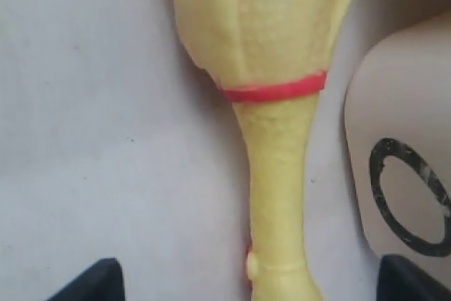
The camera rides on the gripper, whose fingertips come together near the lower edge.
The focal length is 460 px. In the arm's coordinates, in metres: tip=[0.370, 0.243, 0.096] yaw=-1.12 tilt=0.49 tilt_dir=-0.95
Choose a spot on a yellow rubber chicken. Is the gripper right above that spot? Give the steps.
Yellow rubber chicken: pixel (258, 24)
Spot straight below the gripper: (134, 173)
Error right in the image ≈ 0.036 m
Error up in the image ≈ 0.068 m
Image right, in the arm's axes = (cos(yaw), sin(yaw)) = (cos(-1.12), sin(-1.12)) = (0.436, -0.900)
Image up, in the arm's axes = (-sin(yaw), cos(yaw)) = (0.900, 0.436)
Move = error right × image right + error up × image up = 0.036 × (0.436, -0.900) + 0.068 × (0.900, 0.436) = (0.077, -0.003) m
New position = tip + move = (0.370, 0.243) + (0.077, -0.003) = (0.447, 0.240) m
Distance to move = √(0.077² + (-0.003)²) = 0.077 m
Lined up (within 0.02 m)? 0.077 ≥ 0.02, so no
